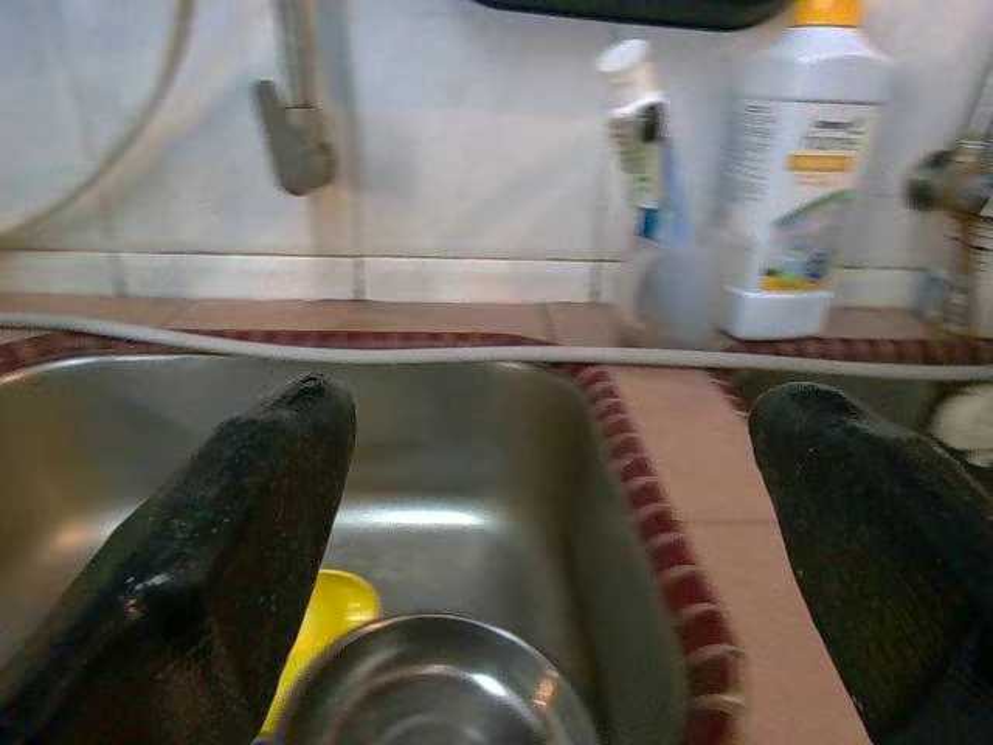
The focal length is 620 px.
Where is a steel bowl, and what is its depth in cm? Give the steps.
Position in the image: (427, 689)
Opposite edges: (301, 679), (563, 679)
Size in pixels = 563 − 301 = 262 px
Real size ≈ 14.3 cm
Distance from the camera = focal length × real size / size in pixels = 620 × 14.3 / 262 = 33.8 cm
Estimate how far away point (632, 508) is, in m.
0.288
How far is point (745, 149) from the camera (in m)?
0.418
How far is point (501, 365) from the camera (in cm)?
42.3
